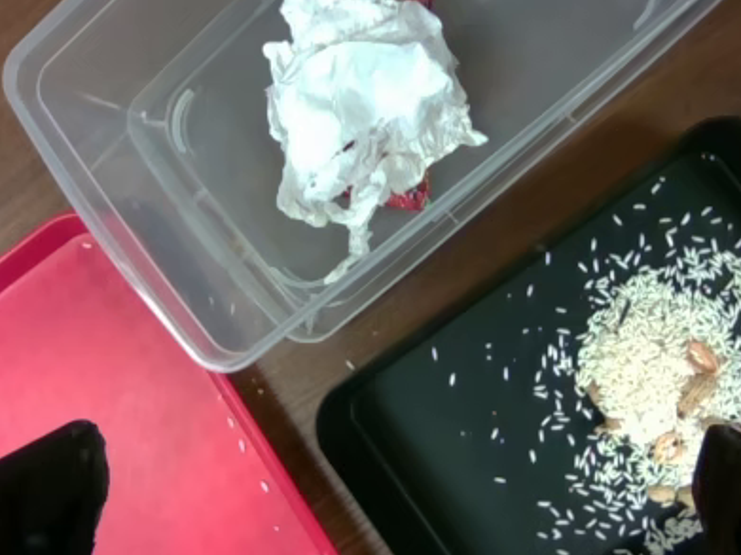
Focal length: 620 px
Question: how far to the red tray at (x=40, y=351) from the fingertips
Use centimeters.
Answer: 37.3 cm in a straight line.

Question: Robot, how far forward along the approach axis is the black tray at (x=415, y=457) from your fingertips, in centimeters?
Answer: Roughly 19.2 cm ahead of the tips.

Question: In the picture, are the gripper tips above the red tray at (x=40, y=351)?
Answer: No.

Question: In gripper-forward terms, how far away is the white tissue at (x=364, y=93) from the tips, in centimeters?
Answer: Roughly 24.1 cm.

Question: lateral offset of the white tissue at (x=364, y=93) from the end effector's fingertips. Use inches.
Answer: 0.8 in left.

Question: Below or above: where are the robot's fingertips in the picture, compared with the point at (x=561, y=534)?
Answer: The robot's fingertips appear above the point at (x=561, y=534) in the picture.

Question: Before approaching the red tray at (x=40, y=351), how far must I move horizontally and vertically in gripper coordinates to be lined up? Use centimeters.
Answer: The gripper should go 22.9 cm left and 16.1 cm down.

